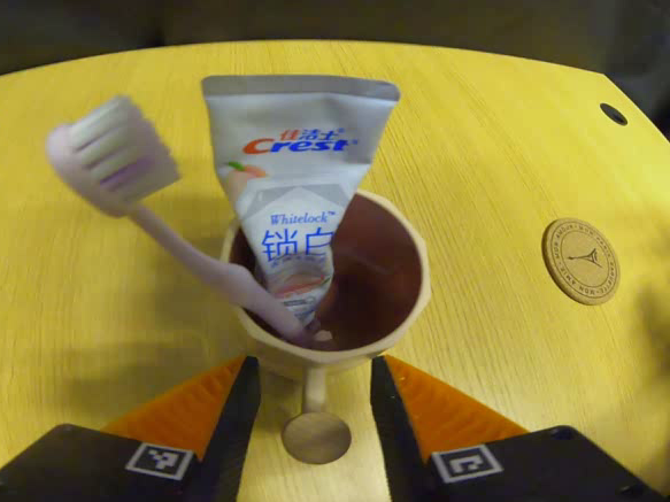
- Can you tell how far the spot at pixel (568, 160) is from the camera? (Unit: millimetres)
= 337
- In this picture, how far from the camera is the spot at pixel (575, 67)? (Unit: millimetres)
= 452
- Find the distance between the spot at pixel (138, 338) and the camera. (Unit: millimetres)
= 187
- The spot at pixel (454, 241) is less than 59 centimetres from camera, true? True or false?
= true
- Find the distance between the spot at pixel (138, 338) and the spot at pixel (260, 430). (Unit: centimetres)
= 9.0
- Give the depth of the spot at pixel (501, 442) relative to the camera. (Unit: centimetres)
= 7.8
